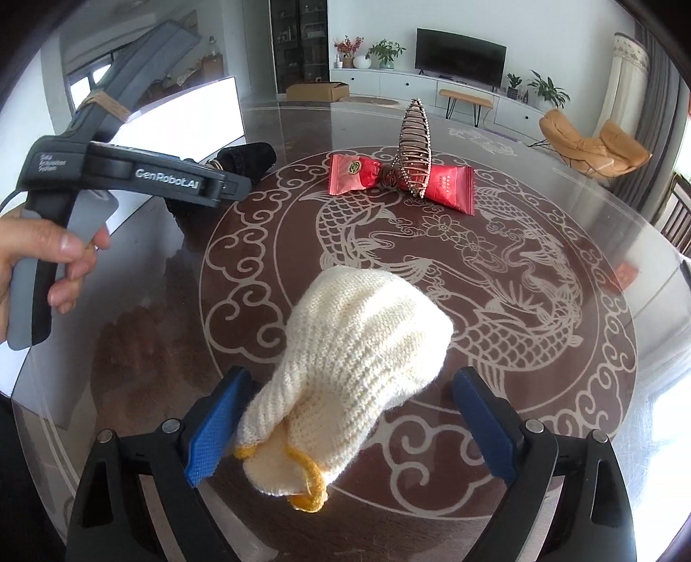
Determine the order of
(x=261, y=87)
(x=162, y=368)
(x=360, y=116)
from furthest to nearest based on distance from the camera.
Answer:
1. (x=261, y=87)
2. (x=360, y=116)
3. (x=162, y=368)

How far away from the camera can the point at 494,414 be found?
0.073 metres

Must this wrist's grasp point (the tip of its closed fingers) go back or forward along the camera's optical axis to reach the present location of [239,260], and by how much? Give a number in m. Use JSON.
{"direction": "forward", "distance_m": 0.031}

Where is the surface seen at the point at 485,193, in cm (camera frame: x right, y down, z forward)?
(12.8, -9.8, 21.3)

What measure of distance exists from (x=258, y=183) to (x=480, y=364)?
229 millimetres

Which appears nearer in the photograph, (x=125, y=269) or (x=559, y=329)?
(x=559, y=329)

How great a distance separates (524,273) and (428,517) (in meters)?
0.157

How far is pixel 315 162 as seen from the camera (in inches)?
9.64

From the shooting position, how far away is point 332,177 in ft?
0.648

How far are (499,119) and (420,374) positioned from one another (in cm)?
262.6

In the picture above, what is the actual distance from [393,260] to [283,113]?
16.61 inches

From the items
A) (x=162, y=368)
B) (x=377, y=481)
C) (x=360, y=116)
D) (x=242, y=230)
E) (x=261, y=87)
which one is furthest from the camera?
(x=261, y=87)

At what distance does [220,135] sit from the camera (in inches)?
11.04

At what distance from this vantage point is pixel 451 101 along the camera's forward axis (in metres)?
1.776

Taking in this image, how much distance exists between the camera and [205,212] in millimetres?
199

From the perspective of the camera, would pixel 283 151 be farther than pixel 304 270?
Yes

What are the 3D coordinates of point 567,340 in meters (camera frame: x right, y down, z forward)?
(0.134, 0.026, 0.121)

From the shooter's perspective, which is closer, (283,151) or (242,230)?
(242,230)

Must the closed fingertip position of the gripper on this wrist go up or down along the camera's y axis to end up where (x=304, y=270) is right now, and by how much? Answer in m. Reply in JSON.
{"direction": "up", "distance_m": 0.052}

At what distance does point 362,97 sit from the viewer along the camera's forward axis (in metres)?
2.087

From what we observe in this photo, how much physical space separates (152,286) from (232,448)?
0.421 ft

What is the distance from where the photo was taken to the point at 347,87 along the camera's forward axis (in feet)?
6.711

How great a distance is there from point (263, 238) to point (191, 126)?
0.731 feet

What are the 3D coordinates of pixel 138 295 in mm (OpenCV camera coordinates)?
(-151, -2, 146)

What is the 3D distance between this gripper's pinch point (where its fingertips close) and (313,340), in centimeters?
4.7

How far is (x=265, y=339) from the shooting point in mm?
128

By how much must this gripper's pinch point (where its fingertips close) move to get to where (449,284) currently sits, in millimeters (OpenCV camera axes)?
(57, -44, 18)
